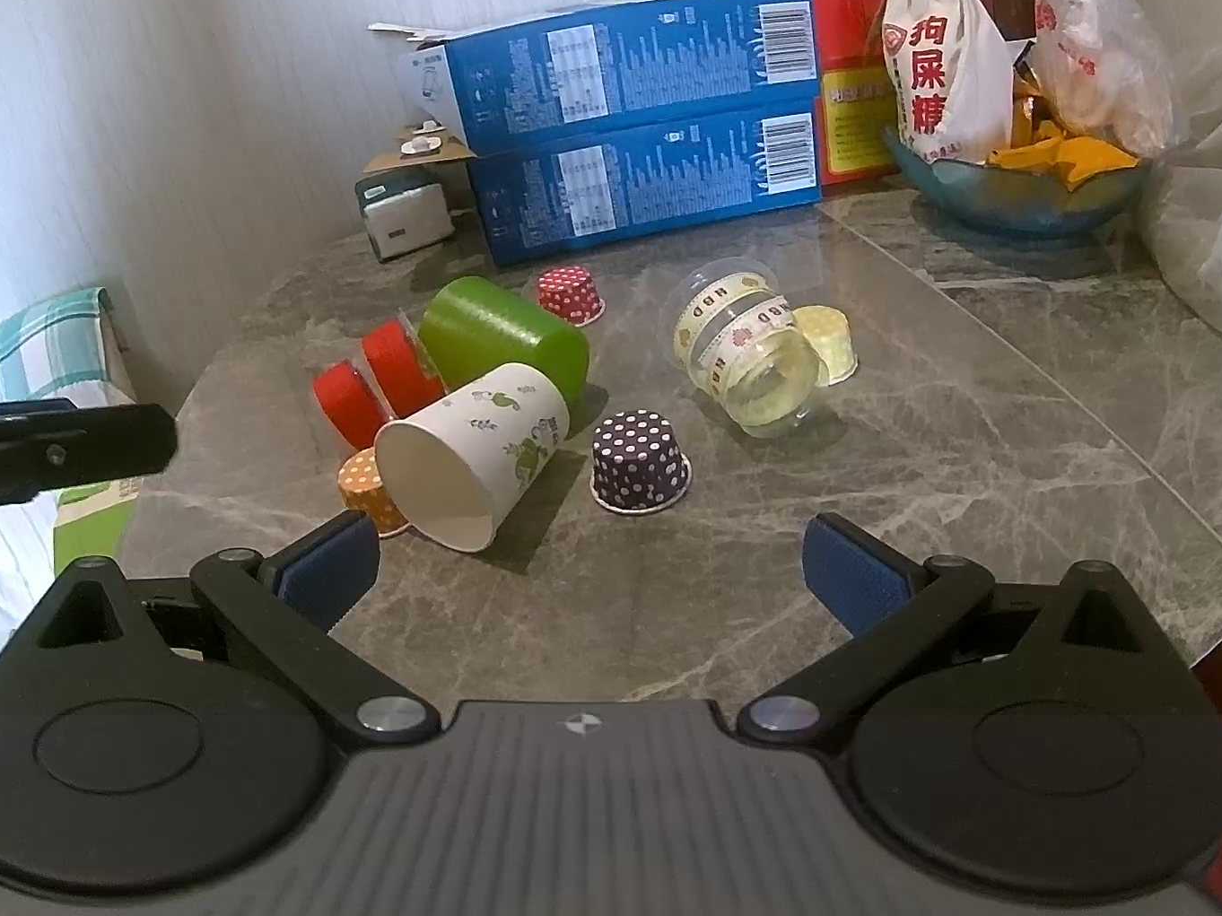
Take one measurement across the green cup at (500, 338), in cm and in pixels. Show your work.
Physical span ≈ 10.3 cm
Opposite edges: (418, 327), (590, 352)
Span in the image = sqrt((590 - 418)^2 + (352 - 327)^2) = 174 px
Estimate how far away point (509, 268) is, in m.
0.582
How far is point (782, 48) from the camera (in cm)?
51.2
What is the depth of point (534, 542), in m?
0.302
